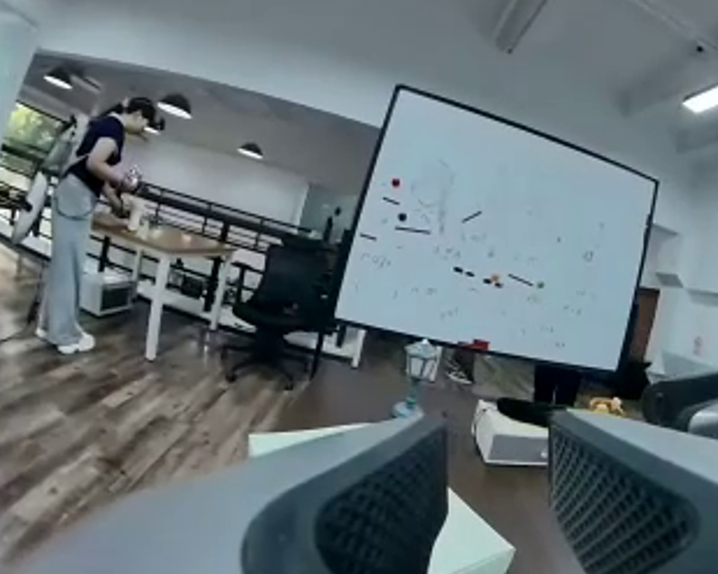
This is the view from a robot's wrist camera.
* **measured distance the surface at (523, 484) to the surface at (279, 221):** 434 cm
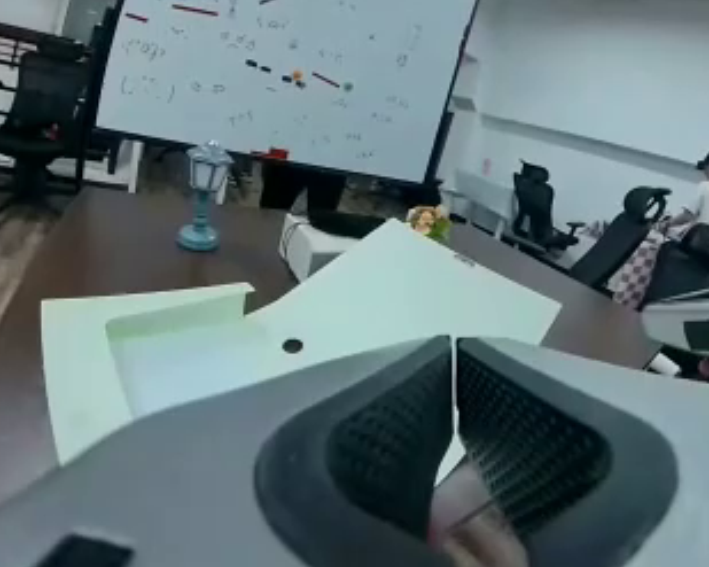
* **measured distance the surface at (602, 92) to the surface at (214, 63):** 342 cm
